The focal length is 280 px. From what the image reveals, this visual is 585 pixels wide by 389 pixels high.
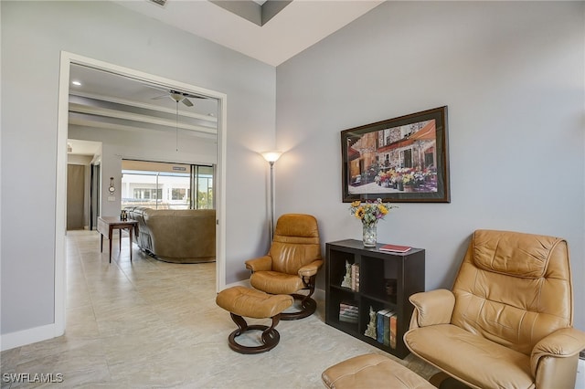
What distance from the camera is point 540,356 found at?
4.12ft

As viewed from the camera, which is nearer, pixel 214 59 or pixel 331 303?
pixel 331 303

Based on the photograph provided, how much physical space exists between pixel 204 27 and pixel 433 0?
2.37m

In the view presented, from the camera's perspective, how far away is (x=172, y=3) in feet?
9.14

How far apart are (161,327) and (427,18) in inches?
146

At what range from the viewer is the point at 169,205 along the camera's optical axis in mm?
10336

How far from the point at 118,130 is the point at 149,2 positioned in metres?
6.17

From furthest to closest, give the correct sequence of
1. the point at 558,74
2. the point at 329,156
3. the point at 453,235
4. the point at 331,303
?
the point at 329,156 → the point at 331,303 → the point at 453,235 → the point at 558,74

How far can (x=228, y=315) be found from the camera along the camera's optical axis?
9.38 feet

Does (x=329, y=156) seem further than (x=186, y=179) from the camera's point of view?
No

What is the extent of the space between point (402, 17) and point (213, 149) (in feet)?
24.7

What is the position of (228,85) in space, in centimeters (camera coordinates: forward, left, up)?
(360, 83, 141)

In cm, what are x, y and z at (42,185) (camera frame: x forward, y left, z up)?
(237, 212, 7)

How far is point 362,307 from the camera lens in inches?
98.6

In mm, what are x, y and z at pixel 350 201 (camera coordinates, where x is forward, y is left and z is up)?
(3053, -636, -75)

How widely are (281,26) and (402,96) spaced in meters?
1.60

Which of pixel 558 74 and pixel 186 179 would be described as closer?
pixel 558 74

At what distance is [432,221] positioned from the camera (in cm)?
241

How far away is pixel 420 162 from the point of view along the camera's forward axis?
2.46 metres

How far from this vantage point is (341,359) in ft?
6.95

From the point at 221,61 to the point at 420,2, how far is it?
231 centimetres

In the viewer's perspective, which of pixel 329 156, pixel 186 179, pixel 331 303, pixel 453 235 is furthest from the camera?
pixel 186 179

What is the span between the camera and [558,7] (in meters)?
1.83
